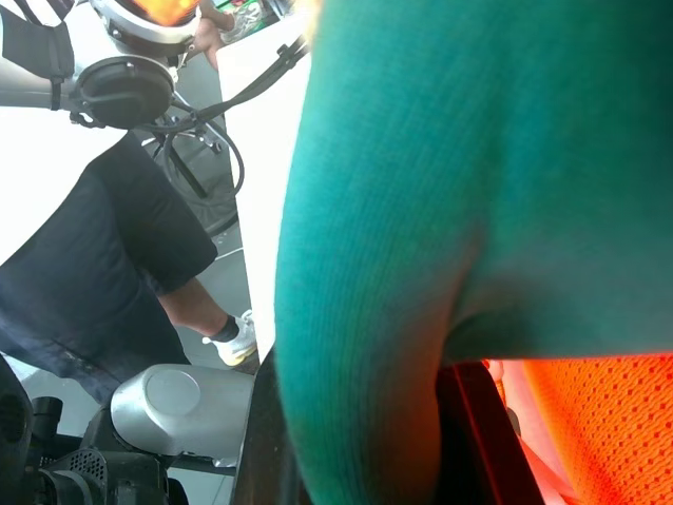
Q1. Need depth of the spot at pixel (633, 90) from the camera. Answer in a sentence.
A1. The spot at pixel (633, 90) appears at a camera distance of 2.1 inches.

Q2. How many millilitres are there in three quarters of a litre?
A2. 750 millilitres

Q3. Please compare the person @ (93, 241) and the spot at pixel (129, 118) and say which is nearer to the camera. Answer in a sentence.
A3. Weighing the person @ (93, 241) against the spot at pixel (129, 118) for camera distance, the nearer is the spot at pixel (129, 118).

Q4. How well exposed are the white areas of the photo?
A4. They're overexposed, with little detail left.

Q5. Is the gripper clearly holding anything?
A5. I can't tell, because a large, blurry teal ribbed shape very near the camera blocks much of the view.

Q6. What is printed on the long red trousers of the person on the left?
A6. The person on the left isn't wearing long red trousers, but dark shorts.

